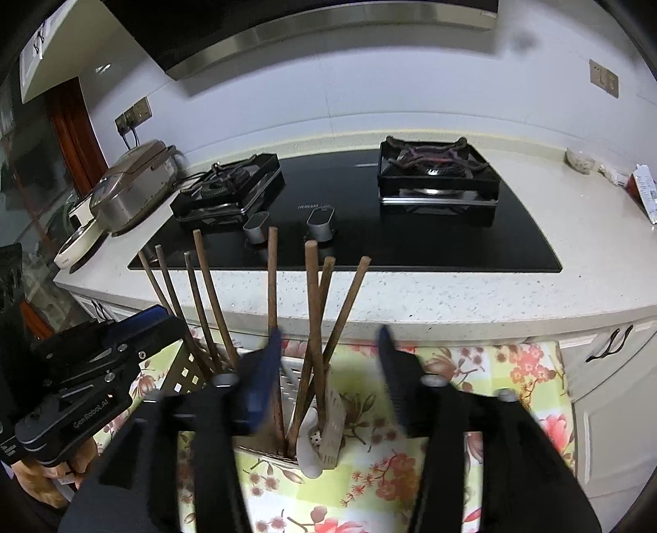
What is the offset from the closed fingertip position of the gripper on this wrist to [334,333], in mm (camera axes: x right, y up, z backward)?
(2, -3, -27)

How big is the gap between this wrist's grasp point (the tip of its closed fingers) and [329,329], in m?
0.152

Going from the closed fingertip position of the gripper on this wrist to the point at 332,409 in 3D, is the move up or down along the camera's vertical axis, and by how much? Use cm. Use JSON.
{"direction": "down", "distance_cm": 8.6}

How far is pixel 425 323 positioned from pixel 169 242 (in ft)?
1.666

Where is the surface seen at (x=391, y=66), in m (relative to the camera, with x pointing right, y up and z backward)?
(0.164, 0.550, -0.498)

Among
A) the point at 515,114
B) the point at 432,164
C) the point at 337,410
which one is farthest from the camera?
the point at 515,114

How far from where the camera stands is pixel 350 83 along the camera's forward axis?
1.834 feet

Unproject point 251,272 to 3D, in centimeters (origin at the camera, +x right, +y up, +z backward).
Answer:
(-11.1, -0.1, -34.8)

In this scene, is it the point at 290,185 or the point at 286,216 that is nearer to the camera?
the point at 286,216

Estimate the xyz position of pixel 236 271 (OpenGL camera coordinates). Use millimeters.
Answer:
(-137, -1, -354)

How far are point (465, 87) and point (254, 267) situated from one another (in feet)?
2.329

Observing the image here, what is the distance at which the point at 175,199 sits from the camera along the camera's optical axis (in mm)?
493

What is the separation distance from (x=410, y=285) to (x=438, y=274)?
39 millimetres

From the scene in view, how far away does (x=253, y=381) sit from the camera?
8.8 cm

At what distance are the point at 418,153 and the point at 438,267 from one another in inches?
10.34

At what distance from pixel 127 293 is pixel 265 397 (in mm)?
474

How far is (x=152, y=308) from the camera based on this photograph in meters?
0.160

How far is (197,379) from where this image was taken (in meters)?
0.218

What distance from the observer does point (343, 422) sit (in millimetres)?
255

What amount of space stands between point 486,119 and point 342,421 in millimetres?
806

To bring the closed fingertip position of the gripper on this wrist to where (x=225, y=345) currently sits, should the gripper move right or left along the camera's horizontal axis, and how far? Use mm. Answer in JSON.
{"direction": "left", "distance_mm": 86}

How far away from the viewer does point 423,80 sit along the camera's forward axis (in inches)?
19.96

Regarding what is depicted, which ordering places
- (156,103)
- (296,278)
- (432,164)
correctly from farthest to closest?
(156,103) > (432,164) > (296,278)

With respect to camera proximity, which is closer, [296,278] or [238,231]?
[296,278]

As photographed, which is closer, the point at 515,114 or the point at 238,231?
the point at 238,231

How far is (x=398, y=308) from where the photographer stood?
26.2cm

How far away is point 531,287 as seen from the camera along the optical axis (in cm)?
23.9
